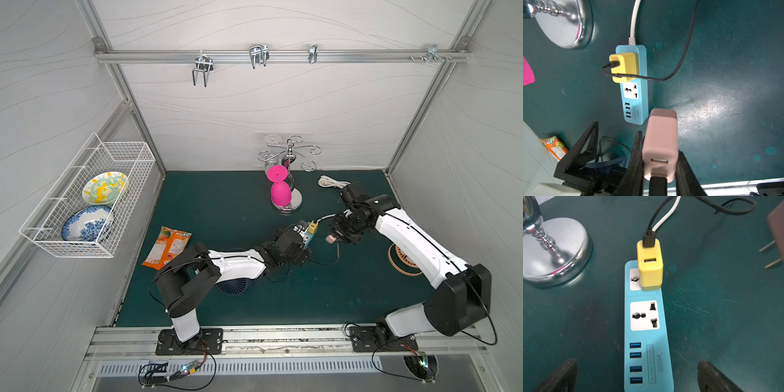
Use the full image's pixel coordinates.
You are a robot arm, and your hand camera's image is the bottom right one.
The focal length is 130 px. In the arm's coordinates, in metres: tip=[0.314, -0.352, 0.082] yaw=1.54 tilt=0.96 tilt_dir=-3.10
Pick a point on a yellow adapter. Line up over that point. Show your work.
Yellow adapter: pixel (649, 265)
Spot straight below the gripper: (642, 369)
Error right in the image ≈ 0.012 m
Error up in the image ≈ 0.085 m
Image right, in the arm's axes = (cos(yaw), sin(yaw)) = (cos(1.54), sin(1.54)) = (0.031, 1.000)
Image up, in the arm's axes = (-sin(yaw), cos(yaw)) = (-1.000, 0.031)
Move = error right · image right + error up · image up = 0.012 · (0.031, 1.000) + 0.085 · (-1.000, 0.031) = (-0.085, 0.015) m
Goal = tip + move = (0.314, -0.352) + (-0.085, 0.015) = (0.229, -0.337) m
Distance to move = √((-0.085)² + 0.015²) = 0.086 m
Already lined up (within 0.02 m)? 0.086 ≥ 0.02, so no
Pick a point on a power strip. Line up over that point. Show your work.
Power strip: pixel (646, 342)
Spot straight below the gripper: (642, 369)
Error right in the image ≈ 0.005 m
Error up in the image ≈ 0.023 m
Image right, in the arm's axes = (cos(yaw), sin(yaw)) = (cos(1.54), sin(1.54)) = (0.031, 1.000)
Image up, in the arm's axes = (-sin(yaw), cos(yaw)) = (-1.000, 0.031)
Move = error right · image right + error up · image up = 0.005 · (0.031, 1.000) + 0.023 · (-1.000, 0.031) = (-0.023, 0.006) m
Goal = tip + move = (0.314, -0.352) + (-0.023, 0.006) = (0.291, -0.346) m
Distance to move = √((-0.023)² + 0.006²) = 0.024 m
Already lined up (within 0.02 m)? 0.024 ≥ 0.02, so no
